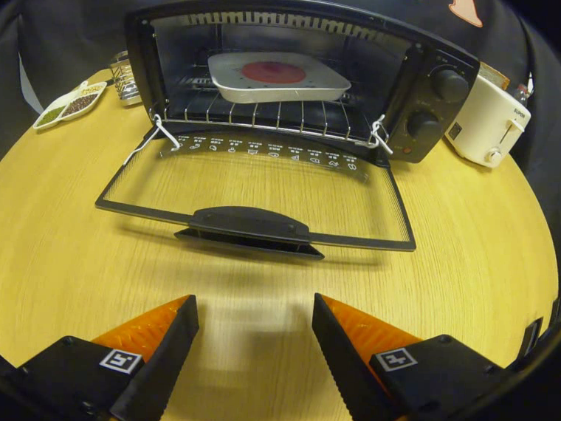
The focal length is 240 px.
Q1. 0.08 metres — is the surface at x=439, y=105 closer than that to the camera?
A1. No.

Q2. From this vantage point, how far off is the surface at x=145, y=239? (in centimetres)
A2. It's 17.3 centimetres away.

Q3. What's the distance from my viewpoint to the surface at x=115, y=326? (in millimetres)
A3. Roughly 121 millimetres.

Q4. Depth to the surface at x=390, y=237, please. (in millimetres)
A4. Roughly 199 millimetres from the viewpoint.

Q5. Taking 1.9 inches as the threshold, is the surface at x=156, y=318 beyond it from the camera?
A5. Yes.

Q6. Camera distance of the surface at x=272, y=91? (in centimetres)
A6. Depth: 20.6 centimetres.

